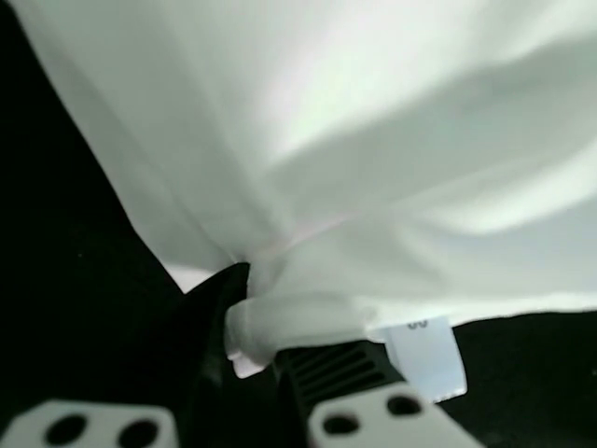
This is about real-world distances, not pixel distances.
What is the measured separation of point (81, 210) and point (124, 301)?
1.45 inches

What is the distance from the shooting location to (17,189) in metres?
0.125

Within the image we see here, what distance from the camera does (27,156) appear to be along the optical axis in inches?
4.72

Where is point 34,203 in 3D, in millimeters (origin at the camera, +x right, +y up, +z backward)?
(-76, 4, -127)

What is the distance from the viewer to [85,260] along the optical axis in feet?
0.457

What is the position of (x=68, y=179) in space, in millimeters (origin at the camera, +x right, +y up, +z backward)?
(-64, 11, -125)

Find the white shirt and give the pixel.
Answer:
[372,140]

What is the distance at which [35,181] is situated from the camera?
124 mm

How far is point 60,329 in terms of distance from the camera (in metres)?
0.153

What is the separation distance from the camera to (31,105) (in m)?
0.113

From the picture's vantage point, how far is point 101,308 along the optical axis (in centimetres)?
15.0

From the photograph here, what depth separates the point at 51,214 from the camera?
130mm
